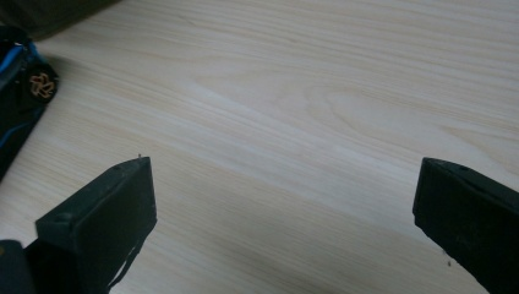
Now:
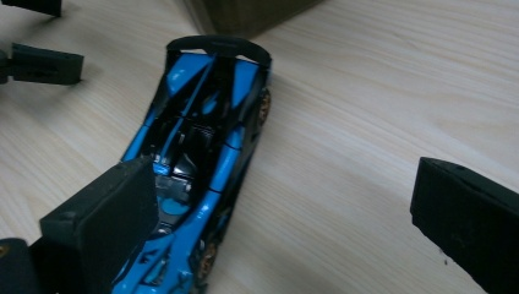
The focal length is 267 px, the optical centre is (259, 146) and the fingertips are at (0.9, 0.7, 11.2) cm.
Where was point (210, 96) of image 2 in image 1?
out of view
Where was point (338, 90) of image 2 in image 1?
[122, 65]
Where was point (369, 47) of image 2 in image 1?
[156, 28]
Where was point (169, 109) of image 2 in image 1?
out of view
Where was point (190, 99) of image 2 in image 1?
out of view
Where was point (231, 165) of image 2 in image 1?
out of view
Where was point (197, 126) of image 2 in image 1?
out of view
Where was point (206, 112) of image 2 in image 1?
out of view
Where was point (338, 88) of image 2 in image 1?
[122, 64]
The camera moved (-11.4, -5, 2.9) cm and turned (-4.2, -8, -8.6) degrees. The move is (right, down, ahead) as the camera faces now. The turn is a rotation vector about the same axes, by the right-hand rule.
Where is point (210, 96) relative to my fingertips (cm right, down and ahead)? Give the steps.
Match in image 1: out of view, so can't triangulate
Depth ≈ 14.7 cm
Right of the camera = (x - centre x) × depth / focal length = (210 - 259) × 14.7 / 267 = -2.7 cm
Down from the camera = (y - centre y) × depth / focal length = (96 - 146) × 14.7 / 267 = -2.8 cm
Offset = (right, down, depth) - fingertips = (-2.7, -2.8, 14.7) - (0.9, 0.7, 11.2) = (-3.6, -3.5, 3.5) cm
Would the fingertips close on that exact spot? no
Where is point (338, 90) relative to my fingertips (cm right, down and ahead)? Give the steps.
Match in image 1: (122, 65)
Lens distortion: small
With the camera's turn undone = (122, 65) rotated by (4.2, 8, 8.6) degrees = (177, 32)
Parallax in x = 177 - 338 = -161 px
Pixels from centre = 177 - 259 = -82 px
Depth = (focal length × move right - pixels from centre × move ahead) / parallax = (267 × (-11.4) - (-82) × 2.9) / (-161) = (-3043.8 - (-237.8)) / (-161) = -2806 / (-161) = 17.4 cm
Right of the camera = (x - centre x) × depth / focal length = (338 - 259) × 17.4 / 267 = 5.1 cm
Down from the camera = (y - centre y) × depth / focal length = (90 - 146) × 17.4 / 267 = -3.6 cm
Offset = (right, down, depth) - fingertips = (5.1, -3.6, 17.4) - (0.9, 0.7, 11.2) = (4.2, -4.3, 6.2) cm
Would the fingertips close on that exact spot? no
